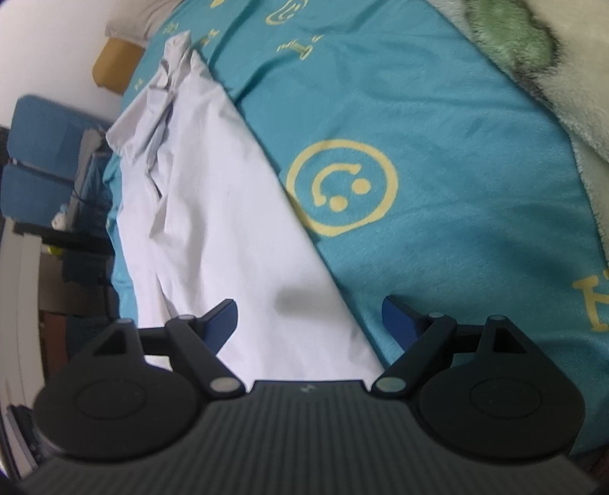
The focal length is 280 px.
<question>So how far away from us is the point at <318, 27> in this picture, in millimeters? Number only.</question>
<answer>252</answer>
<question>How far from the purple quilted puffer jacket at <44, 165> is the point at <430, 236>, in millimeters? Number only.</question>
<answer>Not visible</answer>
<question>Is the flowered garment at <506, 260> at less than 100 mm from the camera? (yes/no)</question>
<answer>No flowered garment in this image</answer>
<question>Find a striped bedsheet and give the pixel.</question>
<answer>Not visible</answer>
<question>Could you tell me how far apart the point at <165, 107> and the teal bedsheet at <437, 133> really are, in millimeters? Number only.</question>
<answer>367</answer>
